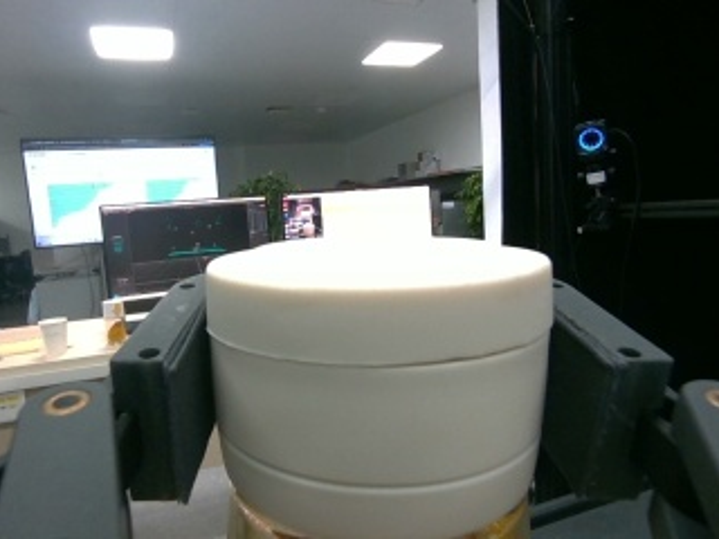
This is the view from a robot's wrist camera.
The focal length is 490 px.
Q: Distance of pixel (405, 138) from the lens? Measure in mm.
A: around 5662 mm
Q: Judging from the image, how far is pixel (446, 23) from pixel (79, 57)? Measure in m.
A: around 2.773 m
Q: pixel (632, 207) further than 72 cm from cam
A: yes
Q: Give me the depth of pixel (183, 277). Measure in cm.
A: around 160.7 cm
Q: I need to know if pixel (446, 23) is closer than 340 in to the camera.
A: yes
